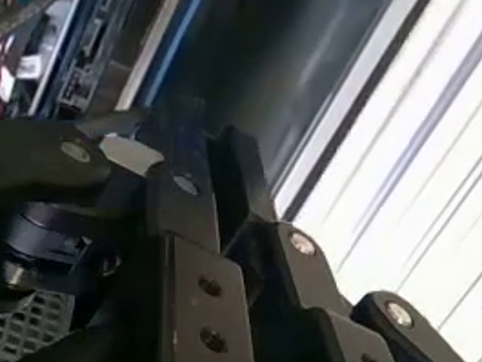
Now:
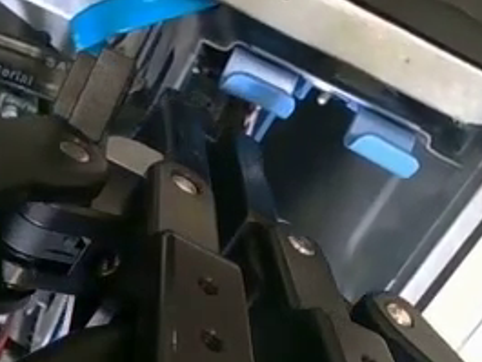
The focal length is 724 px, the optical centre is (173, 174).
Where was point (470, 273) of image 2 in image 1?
[441, 162]
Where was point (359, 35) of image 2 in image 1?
out of view
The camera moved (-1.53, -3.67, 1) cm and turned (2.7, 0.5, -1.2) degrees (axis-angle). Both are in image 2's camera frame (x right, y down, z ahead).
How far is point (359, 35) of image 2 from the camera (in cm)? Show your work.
Match in image 1: out of view, so can't triangulate
Estimated depth ≈ 14.0 cm
